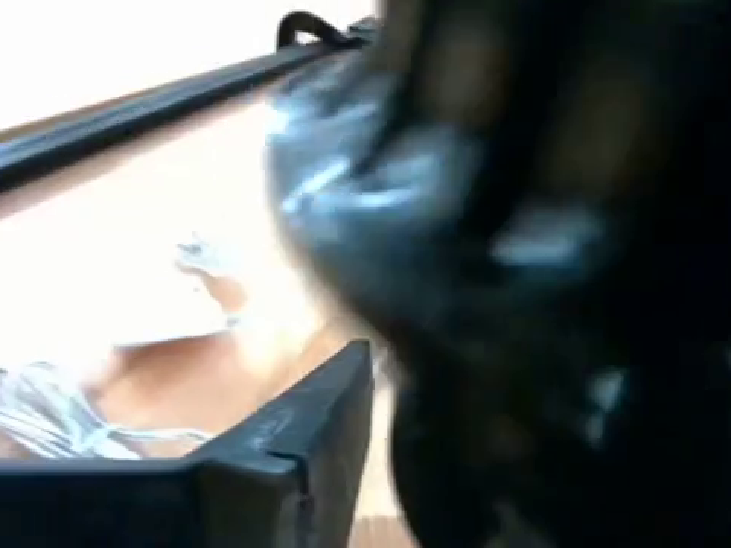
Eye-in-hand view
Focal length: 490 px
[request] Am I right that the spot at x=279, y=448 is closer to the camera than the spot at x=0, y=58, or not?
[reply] Yes
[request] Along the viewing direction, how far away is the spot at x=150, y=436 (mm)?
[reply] 237mm
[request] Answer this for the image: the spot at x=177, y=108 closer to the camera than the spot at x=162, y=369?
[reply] No
